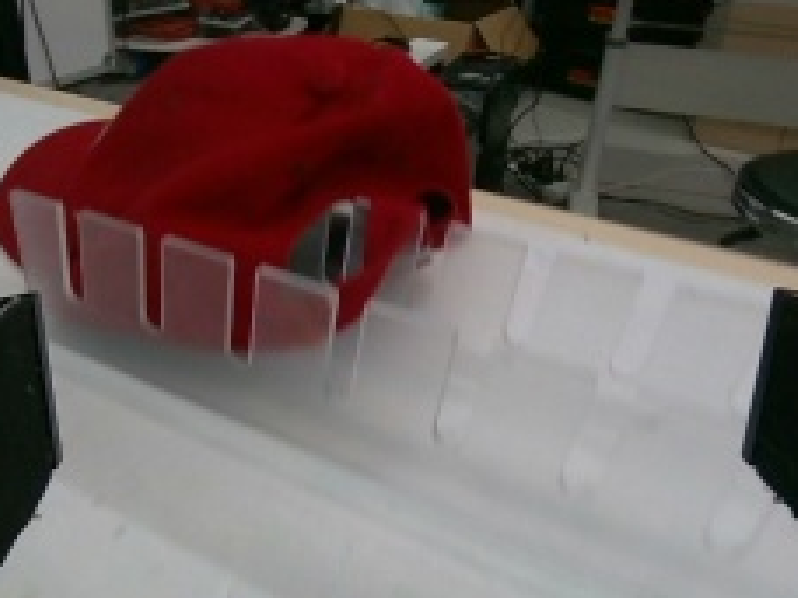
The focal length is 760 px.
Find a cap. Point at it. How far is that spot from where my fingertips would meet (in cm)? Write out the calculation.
Where the fingertips would meet: at (378, 337), depth ≈ 11.2 cm
Cap: at (257, 162), depth ≈ 27.0 cm
Forward = object depth − fingertip depth = 27.0 − 11.2 = 15.8 cm
Right of the fingertips ≈ -3.0 cm
Down from the fingertips ≈ -5.3 cm
Straight-line distance = √(forward² + right² + down²) = √(15.8² + (-3.0)² + (-5.3)²) = 16.9 cm
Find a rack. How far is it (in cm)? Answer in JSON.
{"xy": [418, 340], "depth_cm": 21.8}
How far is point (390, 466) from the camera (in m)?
0.247
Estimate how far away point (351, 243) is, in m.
0.282
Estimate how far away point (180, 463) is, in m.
0.259
